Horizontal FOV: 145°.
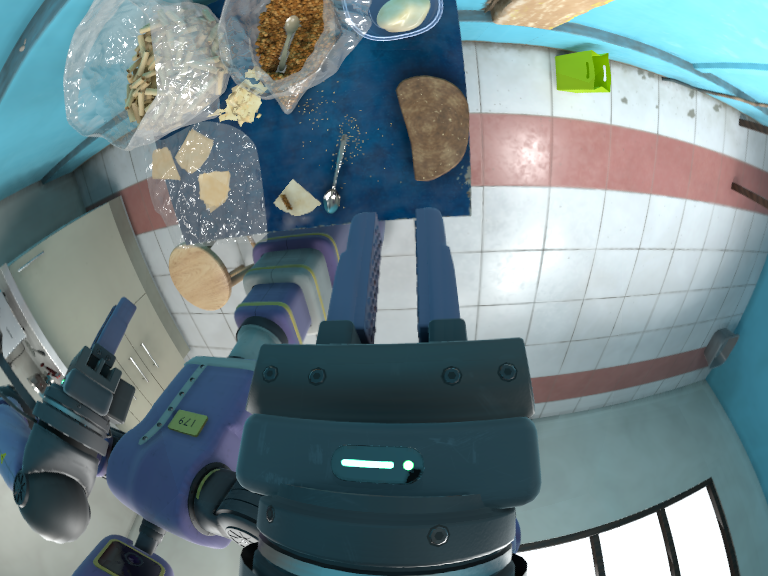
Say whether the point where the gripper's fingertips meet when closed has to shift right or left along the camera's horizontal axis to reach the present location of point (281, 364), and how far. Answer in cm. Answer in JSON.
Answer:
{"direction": "left", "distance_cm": 3.2}

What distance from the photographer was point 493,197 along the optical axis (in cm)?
116.5

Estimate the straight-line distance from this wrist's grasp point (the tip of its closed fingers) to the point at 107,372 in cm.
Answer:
24.5

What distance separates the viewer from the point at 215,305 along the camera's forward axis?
1035 millimetres

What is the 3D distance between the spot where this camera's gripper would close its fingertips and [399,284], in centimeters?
131.3

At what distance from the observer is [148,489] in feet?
0.785

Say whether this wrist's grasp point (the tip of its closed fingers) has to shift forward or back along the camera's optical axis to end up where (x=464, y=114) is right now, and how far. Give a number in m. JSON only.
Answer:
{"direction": "forward", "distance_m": 0.248}

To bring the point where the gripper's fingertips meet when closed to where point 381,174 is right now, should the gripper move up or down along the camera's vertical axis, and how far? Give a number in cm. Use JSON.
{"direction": "up", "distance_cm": 16.0}

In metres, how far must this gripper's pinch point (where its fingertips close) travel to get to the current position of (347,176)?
0.395

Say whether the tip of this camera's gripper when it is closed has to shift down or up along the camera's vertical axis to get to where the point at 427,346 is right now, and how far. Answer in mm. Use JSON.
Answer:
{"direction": "down", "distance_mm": 41}

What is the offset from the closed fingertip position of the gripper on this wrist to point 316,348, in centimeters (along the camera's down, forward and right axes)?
(4.2, -5.3, -2.3)

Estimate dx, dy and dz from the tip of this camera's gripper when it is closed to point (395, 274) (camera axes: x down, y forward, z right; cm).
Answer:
(-3.6, 128.4, 4.8)

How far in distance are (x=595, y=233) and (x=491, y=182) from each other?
59.1 cm

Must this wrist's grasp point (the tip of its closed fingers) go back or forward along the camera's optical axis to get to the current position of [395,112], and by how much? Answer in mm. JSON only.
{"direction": "forward", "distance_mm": 291}

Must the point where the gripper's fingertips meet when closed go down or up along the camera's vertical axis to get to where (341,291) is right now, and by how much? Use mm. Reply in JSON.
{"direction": "down", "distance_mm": 28}

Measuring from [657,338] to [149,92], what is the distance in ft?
8.680

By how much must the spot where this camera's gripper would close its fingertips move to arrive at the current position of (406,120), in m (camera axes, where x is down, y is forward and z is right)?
(-0.214, 0.262, 0.026)

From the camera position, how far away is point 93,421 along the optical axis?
131 mm

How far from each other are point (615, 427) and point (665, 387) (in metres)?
0.714

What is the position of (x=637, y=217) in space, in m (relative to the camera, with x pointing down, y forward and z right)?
(-0.346, 1.097, 1.244)
